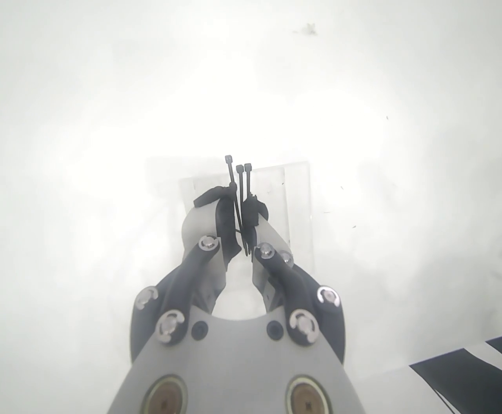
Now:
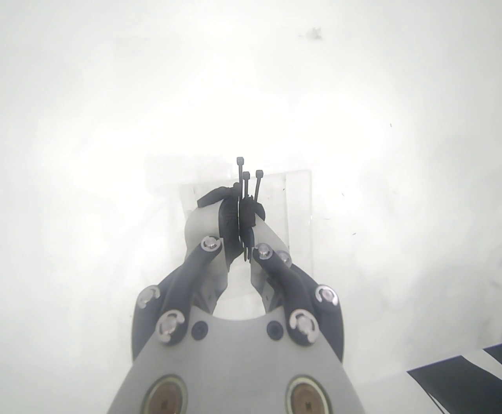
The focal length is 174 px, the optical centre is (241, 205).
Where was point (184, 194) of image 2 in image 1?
[185, 189]
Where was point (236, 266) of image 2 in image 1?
[237, 261]
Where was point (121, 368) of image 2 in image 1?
[124, 368]
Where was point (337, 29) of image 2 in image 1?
[331, 25]
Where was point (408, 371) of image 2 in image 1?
[410, 365]
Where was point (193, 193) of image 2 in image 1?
[194, 188]
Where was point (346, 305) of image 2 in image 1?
[347, 301]
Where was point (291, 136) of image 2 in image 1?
[289, 131]
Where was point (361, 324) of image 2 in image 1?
[363, 318]
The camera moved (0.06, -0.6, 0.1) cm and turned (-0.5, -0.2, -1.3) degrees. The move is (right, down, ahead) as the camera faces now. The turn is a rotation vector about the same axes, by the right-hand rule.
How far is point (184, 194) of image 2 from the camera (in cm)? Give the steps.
Same point in image 1: (185, 189)
Lens distortion: small
Corrected for the turn = (185, 189) rotated by (0.5, 0.2, 1.3) degrees = (186, 186)
Parallax in y = 186 - 194 = -8 px, too small to triangulate
Depth ~ 15.8 cm
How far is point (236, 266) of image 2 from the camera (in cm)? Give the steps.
Same point in image 1: (237, 261)
Lens distortion: small
Corrected for the turn = (237, 261) rotated by (0.5, 0.2, 1.3) degrees = (236, 259)
Parallax in y = 259 - 266 = -7 px, too small to triangulate
Depth ~ 17.8 cm
